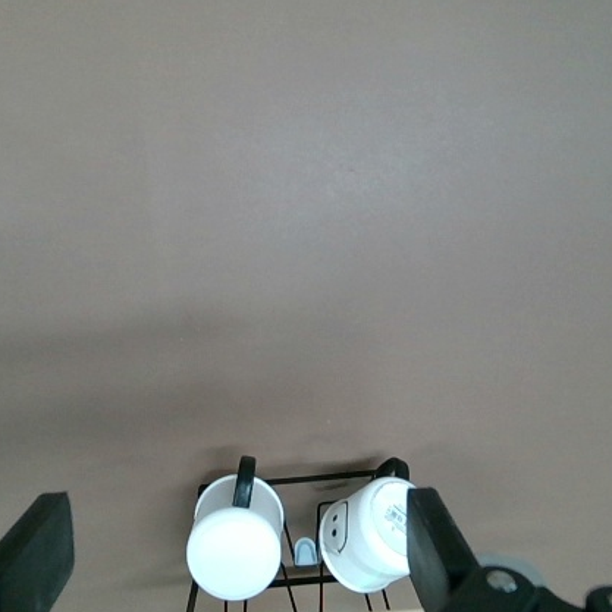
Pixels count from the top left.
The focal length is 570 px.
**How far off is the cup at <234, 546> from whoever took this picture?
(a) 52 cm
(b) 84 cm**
a

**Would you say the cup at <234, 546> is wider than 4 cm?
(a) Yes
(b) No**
a

